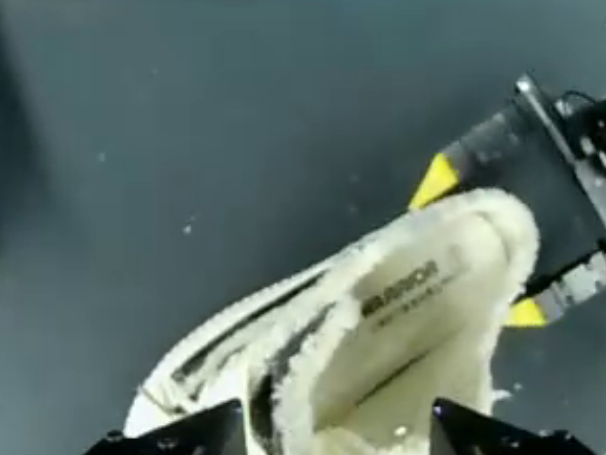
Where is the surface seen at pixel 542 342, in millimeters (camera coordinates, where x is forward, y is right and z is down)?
(270, 166, 80)

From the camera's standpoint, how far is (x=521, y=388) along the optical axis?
0.859 ft

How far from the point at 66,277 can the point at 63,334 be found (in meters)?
0.04

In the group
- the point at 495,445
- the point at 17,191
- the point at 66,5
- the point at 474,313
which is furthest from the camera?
the point at 66,5

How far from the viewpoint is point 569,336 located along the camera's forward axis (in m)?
0.27

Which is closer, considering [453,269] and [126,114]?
[453,269]

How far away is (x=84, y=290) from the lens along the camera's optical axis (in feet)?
0.82

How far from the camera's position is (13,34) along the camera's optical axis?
28.1 centimetres

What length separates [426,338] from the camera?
9.19 inches

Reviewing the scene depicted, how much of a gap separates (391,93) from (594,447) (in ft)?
1.03

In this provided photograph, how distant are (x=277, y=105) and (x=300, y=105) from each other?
15 millimetres

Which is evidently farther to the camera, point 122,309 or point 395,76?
point 395,76

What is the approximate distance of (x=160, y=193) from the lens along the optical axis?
26.6 centimetres

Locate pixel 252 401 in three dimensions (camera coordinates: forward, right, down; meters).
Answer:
(0.164, -0.021, 0.068)

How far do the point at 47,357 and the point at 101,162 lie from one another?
129 mm

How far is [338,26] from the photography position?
0.30 m

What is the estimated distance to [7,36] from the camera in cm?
28.0

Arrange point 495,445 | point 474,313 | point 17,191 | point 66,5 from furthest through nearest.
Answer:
point 66,5 > point 17,191 > point 474,313 > point 495,445

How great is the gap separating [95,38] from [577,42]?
415 millimetres

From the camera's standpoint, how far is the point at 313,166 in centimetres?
27.9

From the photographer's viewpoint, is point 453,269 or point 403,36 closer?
point 453,269

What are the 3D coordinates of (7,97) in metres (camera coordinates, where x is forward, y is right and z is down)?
(0.269, -0.223, -0.099)

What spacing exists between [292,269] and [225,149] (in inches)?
3.40
